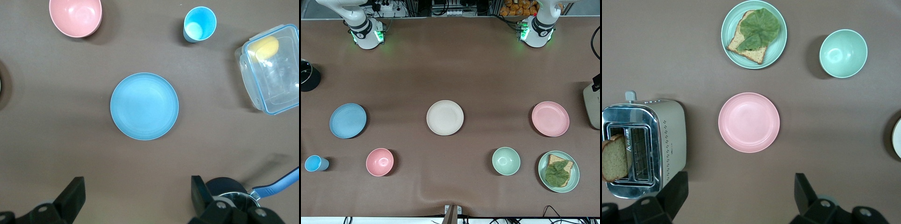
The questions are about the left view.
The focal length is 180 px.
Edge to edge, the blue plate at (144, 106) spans 20.3 centimetres.
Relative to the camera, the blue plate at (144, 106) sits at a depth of 54.2 centimetres.
